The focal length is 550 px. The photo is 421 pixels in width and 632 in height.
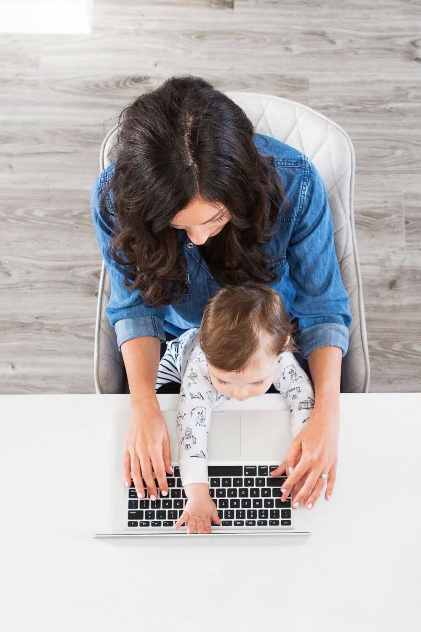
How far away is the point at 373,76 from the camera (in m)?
1.93

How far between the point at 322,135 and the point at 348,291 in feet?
1.11

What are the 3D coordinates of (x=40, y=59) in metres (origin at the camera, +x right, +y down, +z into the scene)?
(-0.62, -0.93, 1.98)

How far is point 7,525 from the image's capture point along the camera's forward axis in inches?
35.1

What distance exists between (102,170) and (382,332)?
1000 mm

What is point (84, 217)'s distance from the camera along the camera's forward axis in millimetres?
1820

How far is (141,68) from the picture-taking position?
196 cm

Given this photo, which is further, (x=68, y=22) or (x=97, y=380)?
(x=68, y=22)

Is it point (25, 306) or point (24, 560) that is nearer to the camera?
point (24, 560)

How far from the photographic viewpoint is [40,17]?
2.01 meters

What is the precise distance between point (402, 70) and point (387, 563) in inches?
67.1

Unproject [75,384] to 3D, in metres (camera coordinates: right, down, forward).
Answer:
(-0.41, 0.21, 1.68)

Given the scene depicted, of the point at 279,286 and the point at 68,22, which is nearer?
the point at 279,286

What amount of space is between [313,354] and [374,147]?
109 cm

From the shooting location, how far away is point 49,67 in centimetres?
197

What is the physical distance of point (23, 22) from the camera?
6.60 feet

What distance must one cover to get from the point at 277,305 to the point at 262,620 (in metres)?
0.49

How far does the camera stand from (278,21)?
1978 millimetres

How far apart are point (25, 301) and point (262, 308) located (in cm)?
109

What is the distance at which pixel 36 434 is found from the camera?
37.8 inches

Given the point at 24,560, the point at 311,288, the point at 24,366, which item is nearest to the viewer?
the point at 24,560

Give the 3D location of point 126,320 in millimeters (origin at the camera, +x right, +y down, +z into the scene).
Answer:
(-166, 10, 1076)

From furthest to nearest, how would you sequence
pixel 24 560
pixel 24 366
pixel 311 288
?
1. pixel 24 366
2. pixel 311 288
3. pixel 24 560
